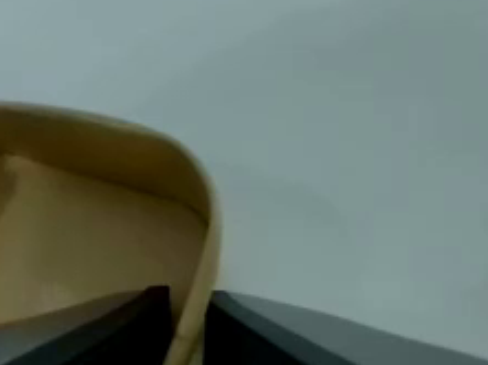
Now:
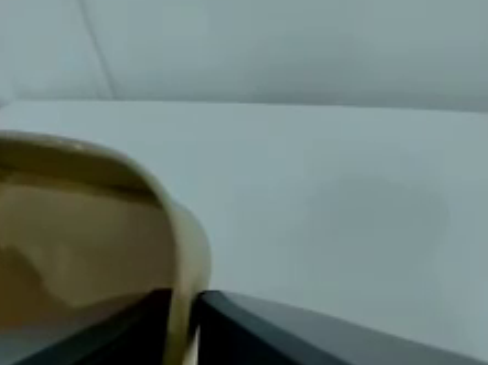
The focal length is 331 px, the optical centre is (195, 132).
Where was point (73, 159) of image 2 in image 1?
moved
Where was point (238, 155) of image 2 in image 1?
out of view
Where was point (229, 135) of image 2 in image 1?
out of view
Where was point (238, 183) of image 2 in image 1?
out of view
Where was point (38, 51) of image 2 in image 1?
out of view
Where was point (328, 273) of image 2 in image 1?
[381, 97]
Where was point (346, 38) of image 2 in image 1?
out of view
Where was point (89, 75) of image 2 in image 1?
out of view
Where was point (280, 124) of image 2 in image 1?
out of view
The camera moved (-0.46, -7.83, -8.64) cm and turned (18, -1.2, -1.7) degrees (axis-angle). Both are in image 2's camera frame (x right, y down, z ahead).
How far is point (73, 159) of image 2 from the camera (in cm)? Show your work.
In image 1: it moved, so can't triangulate
Estimated depth ≈ 13.8 cm
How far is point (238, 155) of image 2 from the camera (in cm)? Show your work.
In image 1: out of view, so can't triangulate
Estimated depth ≈ 39.6 cm
